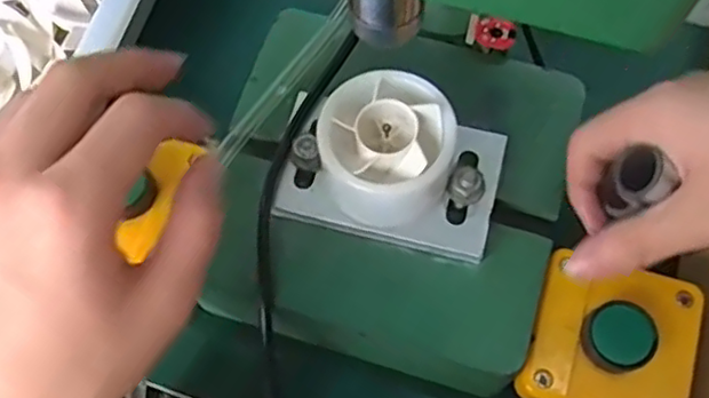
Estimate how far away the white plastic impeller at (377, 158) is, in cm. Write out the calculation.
Endpoints: (384, 69), (384, 228)
Physical size ≈ 6.8 cm
Size in pixels = 228 − 69 = 159 px
Focal length ≈ 710 px
Distance from the camera = focal length × physical size / size in pixels = 710 × 6.8 / 159 = 30.4 cm
